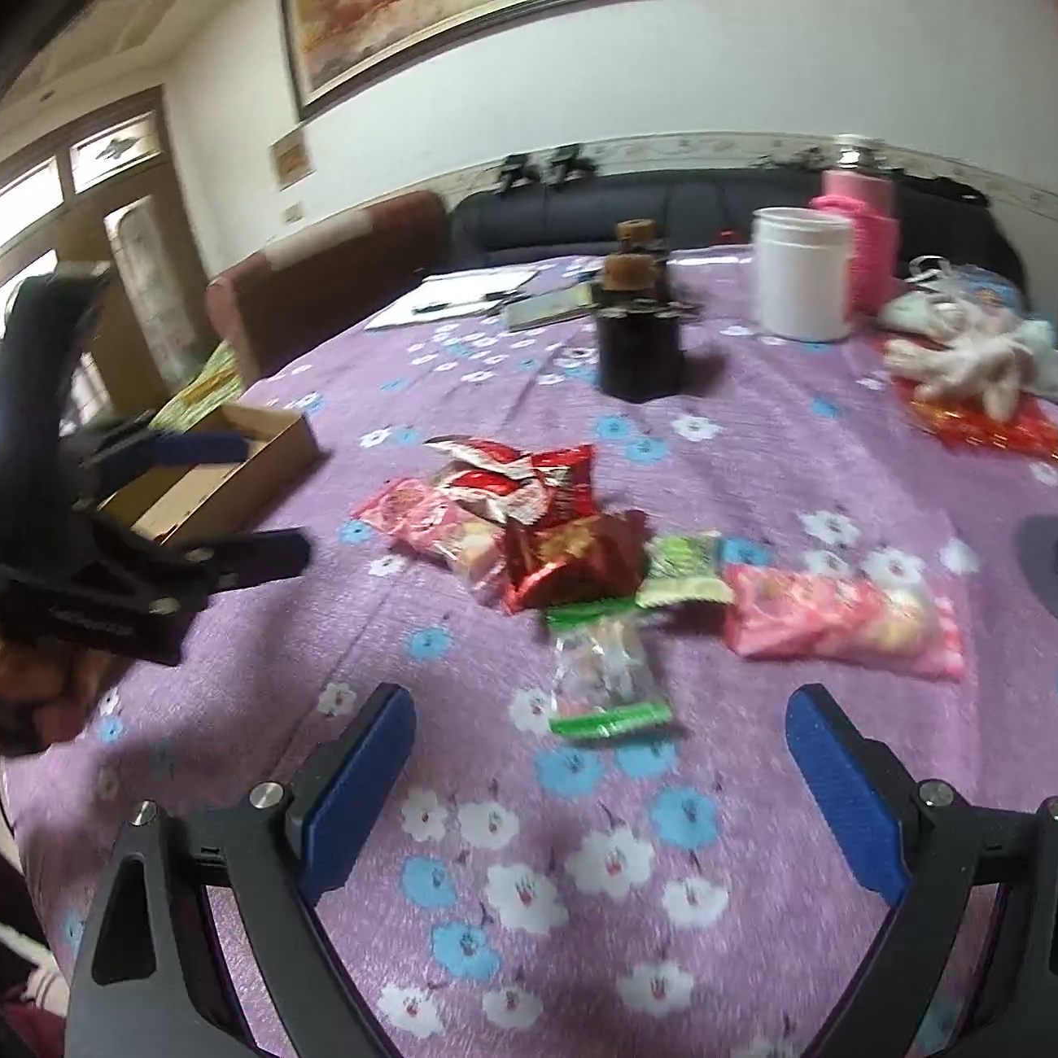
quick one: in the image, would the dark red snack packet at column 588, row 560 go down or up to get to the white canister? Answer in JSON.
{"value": "up"}
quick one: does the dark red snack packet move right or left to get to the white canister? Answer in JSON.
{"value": "right"}
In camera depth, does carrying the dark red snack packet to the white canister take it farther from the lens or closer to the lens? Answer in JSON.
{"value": "farther"}
